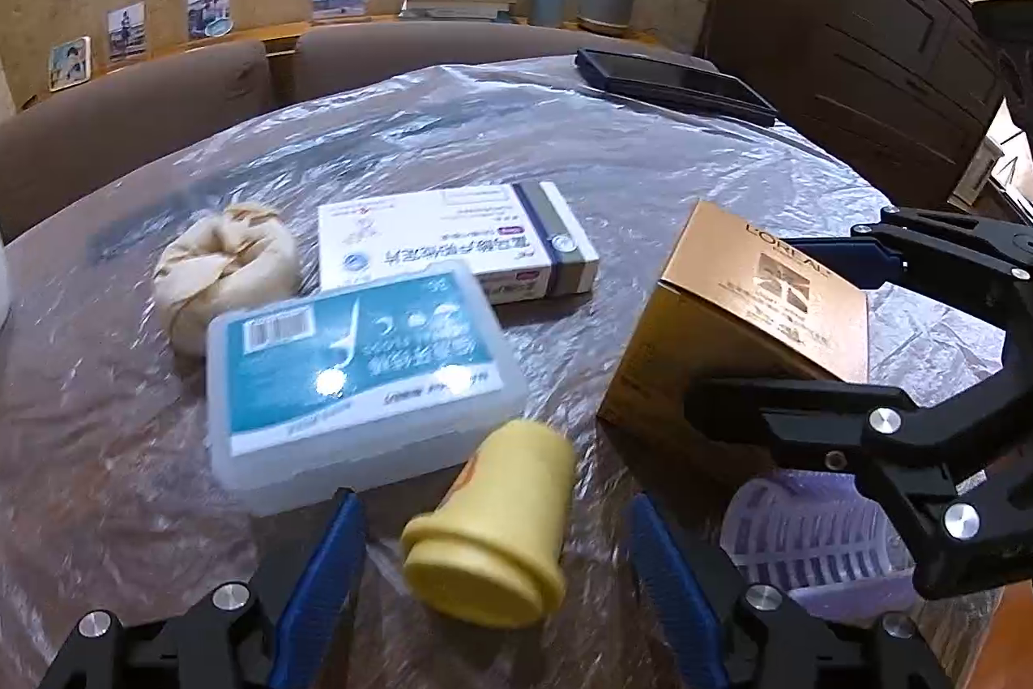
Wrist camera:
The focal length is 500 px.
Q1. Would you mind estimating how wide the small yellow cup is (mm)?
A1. The real-world width of the small yellow cup is close to 32 mm.

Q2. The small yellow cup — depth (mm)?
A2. Looking through the camera, the small yellow cup is about 90 mm away.

